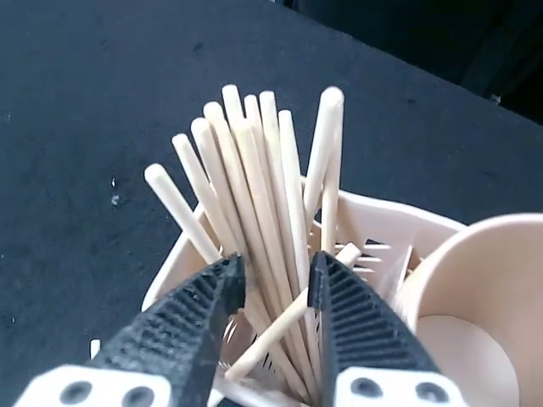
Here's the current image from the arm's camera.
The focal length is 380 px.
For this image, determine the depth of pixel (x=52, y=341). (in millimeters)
270 mm or so.
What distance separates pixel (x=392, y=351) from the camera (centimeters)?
Depth: 8.5 cm.
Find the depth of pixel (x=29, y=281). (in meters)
The depth is 0.288 m.
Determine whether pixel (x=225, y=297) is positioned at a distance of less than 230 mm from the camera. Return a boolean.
true
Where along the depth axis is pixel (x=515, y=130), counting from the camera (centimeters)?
I'd say 30.2 cm.
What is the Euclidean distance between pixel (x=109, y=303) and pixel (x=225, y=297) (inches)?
That's roughly 7.8 in.
